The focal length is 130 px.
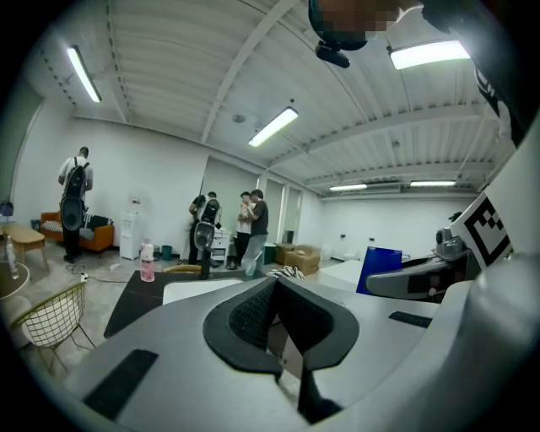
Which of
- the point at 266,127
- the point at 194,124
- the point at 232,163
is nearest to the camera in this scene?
the point at 266,127

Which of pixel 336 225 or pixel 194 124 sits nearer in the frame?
pixel 194 124

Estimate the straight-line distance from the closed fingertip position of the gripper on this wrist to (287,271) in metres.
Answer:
1.67

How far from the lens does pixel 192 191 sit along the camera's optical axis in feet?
8.61

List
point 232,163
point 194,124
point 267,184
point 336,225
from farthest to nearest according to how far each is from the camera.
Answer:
point 336,225, point 267,184, point 232,163, point 194,124

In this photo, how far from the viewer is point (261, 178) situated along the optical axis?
3.66 meters

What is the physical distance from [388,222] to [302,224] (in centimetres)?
292.0

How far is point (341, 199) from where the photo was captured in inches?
178.96

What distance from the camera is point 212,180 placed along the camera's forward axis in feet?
9.57

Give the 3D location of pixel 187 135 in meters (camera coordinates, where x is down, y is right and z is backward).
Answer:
(-1.775, -1.868, -2.243)

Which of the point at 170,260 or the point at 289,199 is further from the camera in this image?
the point at 289,199

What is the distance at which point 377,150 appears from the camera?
201.2 centimetres

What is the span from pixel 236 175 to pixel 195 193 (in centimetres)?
118.1

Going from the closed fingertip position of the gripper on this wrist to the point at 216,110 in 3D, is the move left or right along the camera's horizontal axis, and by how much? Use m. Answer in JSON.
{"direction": "left", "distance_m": 0.867}

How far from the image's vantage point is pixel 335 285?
138.4cm

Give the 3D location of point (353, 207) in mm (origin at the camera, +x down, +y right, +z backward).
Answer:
(-268, 2940, -4173)

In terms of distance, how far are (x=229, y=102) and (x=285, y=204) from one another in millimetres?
3192

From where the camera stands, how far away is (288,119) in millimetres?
1479

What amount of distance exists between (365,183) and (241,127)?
12.668ft

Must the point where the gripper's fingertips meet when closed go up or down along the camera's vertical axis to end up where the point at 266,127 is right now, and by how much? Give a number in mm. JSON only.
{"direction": "up", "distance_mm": 1400}

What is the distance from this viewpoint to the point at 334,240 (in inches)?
179.26

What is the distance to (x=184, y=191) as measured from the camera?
2.51 m

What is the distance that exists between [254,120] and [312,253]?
309.0cm

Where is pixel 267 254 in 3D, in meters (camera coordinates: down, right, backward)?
(0.998, -0.129, -3.162)

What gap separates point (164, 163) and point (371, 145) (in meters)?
4.33

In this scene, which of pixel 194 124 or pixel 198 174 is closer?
pixel 194 124

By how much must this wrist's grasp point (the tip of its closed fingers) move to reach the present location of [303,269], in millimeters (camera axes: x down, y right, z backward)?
(1157, 686, -2557)
